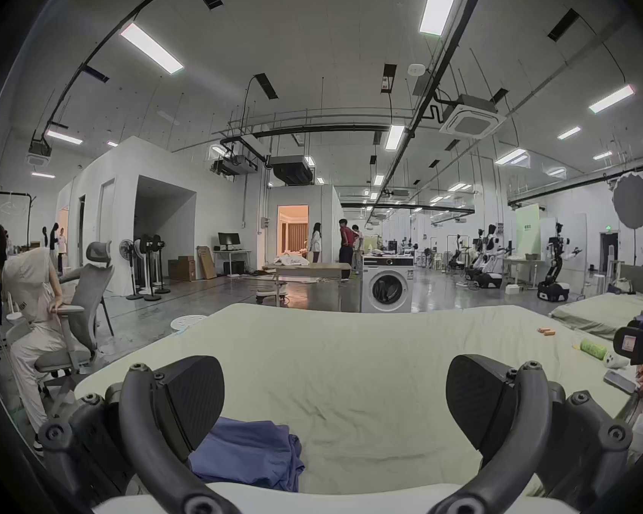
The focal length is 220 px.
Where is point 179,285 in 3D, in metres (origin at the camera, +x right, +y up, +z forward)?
(-3.391, -0.685, 4.393)

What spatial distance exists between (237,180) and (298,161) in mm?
2498

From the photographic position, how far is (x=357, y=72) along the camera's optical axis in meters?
4.057

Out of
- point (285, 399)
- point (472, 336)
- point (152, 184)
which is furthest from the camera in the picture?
point (152, 184)

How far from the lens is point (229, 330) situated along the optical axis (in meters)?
0.915

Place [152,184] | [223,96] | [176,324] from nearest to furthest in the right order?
[176,324]
[152,184]
[223,96]

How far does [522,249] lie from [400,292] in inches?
184.31

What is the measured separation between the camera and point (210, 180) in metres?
5.619

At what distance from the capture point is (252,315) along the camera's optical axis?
115.0cm

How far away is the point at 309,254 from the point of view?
6.570 m

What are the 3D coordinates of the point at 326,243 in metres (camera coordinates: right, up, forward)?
(0.188, 0.451, 7.392)

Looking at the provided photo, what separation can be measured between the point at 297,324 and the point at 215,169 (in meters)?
6.792

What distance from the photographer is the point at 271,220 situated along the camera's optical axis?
7.650 metres

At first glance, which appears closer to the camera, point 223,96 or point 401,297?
point 401,297

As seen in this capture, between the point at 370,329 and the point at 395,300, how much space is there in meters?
1.569

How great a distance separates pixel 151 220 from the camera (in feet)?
17.270

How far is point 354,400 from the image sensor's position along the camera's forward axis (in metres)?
0.488

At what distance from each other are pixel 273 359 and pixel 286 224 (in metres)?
7.433

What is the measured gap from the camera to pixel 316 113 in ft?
19.653

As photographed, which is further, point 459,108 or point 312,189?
point 312,189

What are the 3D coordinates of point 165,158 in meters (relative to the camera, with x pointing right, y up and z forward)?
(-3.699, 2.274, 3.848)

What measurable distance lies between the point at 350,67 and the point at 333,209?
4634mm
